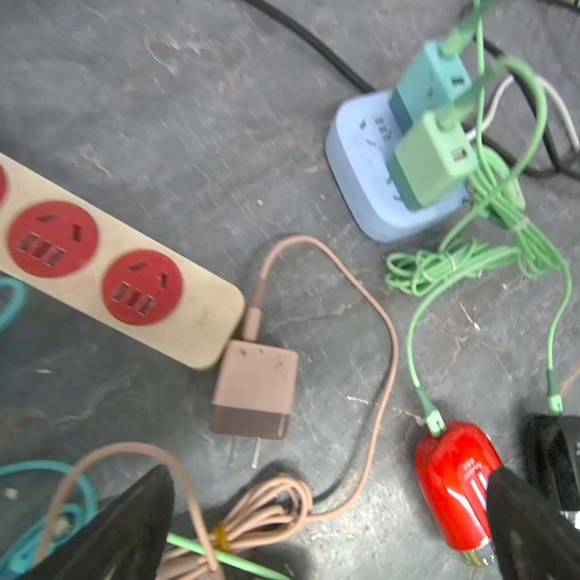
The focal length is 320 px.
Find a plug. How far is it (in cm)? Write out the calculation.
Pixel: (255, 389)
Opposite edges: (220, 367), (296, 379)
Span in the image = sqrt((296 - 220)^2 + (379 - 367)^2) = 77 px
True span: about 4.0 cm
Distance = focal length * true span / span in the image = 320 * 4.0 / 77 = 16.6 cm
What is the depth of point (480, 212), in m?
0.244
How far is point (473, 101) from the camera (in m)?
0.171
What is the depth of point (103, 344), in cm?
17.7
